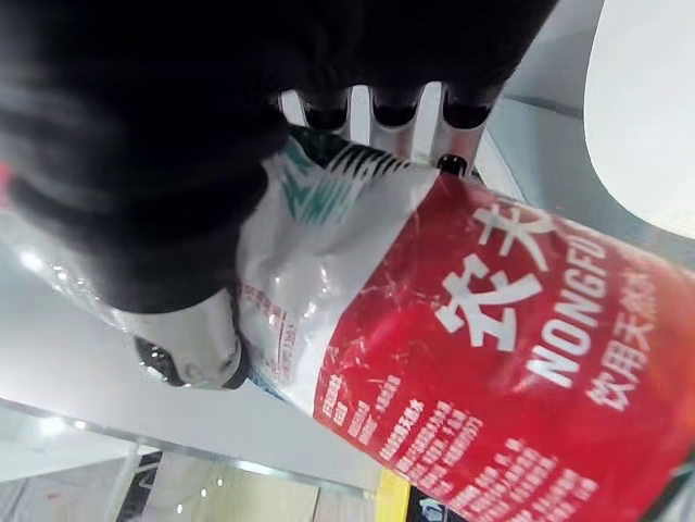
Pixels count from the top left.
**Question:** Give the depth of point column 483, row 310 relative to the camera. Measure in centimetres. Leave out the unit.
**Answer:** 7.0

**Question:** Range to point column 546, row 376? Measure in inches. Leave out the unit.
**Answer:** 2.6

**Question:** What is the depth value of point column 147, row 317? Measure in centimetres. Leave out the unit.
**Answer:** 6.5

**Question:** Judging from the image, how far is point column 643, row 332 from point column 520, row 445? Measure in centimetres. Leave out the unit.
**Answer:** 3.3

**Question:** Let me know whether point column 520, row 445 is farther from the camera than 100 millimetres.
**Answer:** No

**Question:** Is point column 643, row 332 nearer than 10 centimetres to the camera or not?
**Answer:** Yes

